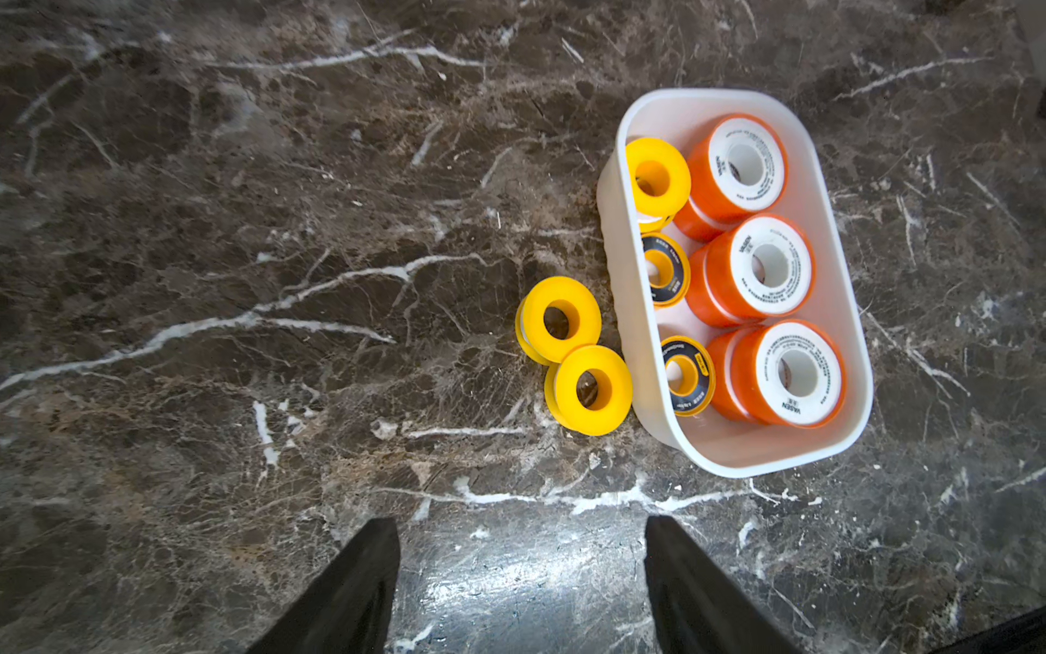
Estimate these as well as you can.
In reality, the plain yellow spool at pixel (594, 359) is 5.7 cm wide.
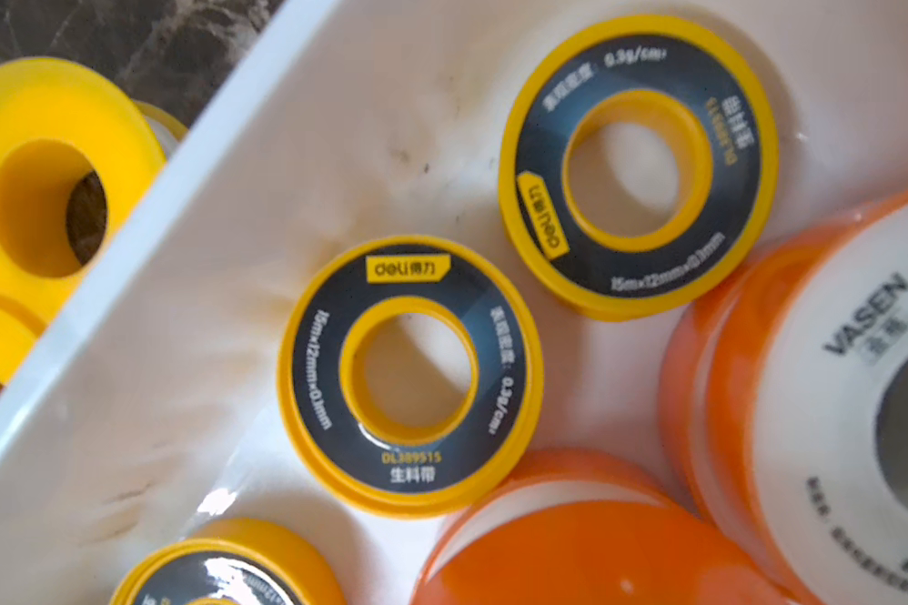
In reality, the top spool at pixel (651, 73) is 5.3 cm wide.
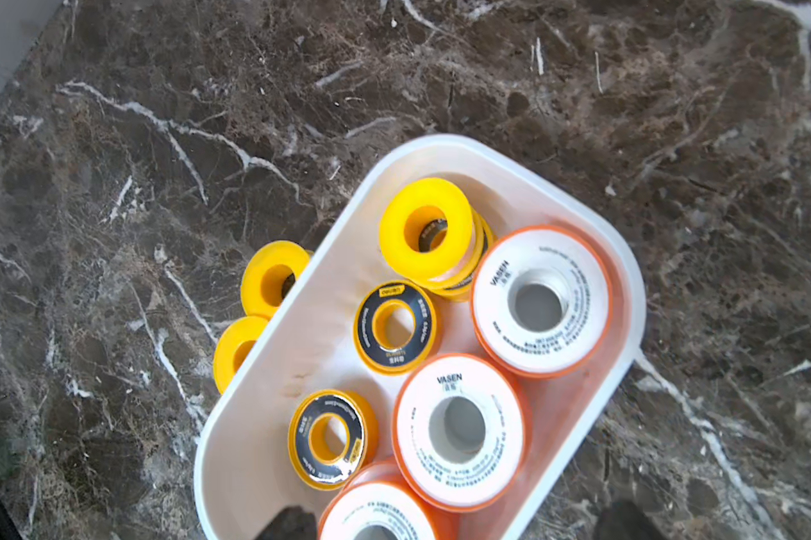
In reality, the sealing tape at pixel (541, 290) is 7.0 cm wide.
